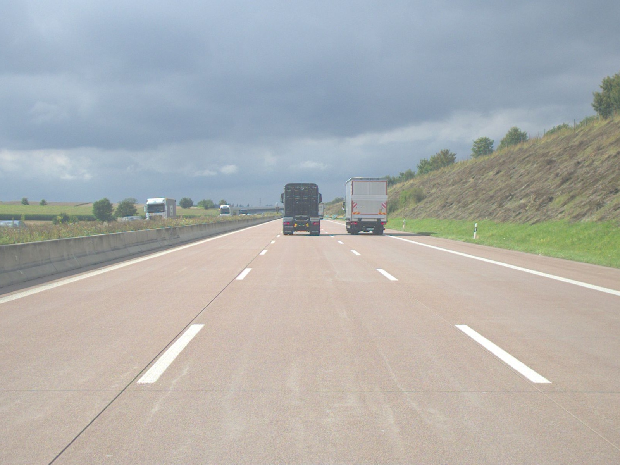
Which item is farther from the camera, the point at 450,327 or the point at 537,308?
the point at 537,308

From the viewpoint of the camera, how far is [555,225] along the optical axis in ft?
239

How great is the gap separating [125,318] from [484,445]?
34.5 feet

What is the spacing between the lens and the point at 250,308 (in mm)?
20595

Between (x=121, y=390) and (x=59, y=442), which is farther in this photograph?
(x=121, y=390)

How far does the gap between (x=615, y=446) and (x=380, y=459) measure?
164 cm

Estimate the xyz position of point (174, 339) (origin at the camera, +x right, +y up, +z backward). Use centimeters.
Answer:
(-161, -126, -1574)

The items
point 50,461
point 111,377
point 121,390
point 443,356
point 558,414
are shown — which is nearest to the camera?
point 50,461

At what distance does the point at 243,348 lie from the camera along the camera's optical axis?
14693 mm

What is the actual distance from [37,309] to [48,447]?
1205cm

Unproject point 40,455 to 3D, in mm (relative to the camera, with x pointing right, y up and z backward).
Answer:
(-1679, -1380, -8277)

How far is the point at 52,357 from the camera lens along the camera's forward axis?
13.8 m

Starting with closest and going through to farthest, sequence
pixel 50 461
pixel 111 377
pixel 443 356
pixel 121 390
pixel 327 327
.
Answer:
pixel 50 461 → pixel 121 390 → pixel 111 377 → pixel 443 356 → pixel 327 327

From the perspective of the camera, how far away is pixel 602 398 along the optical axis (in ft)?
36.1

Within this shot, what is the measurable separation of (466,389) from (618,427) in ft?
7.10

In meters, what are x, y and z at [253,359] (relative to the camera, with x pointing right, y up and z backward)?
(-0.58, -1.30, -13.69)

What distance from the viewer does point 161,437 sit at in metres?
8.97

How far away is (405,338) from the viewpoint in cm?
1609

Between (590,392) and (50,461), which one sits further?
(590,392)

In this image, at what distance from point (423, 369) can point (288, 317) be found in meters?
6.14

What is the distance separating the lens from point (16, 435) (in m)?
8.94

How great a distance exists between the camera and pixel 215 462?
8080 millimetres

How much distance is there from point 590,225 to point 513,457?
189 ft
